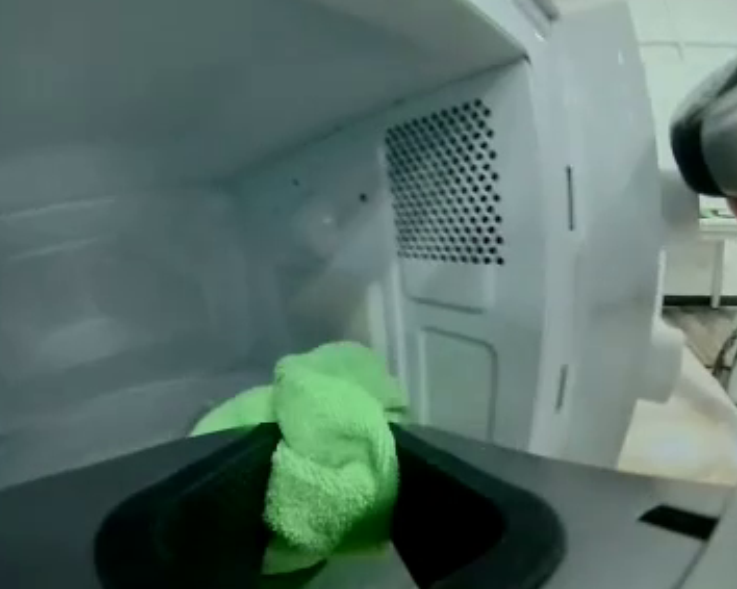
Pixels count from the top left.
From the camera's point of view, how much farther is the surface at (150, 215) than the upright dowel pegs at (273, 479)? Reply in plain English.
I don't see the upright dowel pegs anywhere in the frame.
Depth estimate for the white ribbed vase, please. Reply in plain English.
I'd need a view that shows the white ribbed vase, and this one doesn't.
Of the green cloth and the surface at (602, 232), which is a longer way from the camera? Reply in plain English.
The surface at (602, 232), by depth.
Checking: how far is the vented wall at (444, 182) from my camera right now? Reply in plain English.
Roughly 11.5 cm.
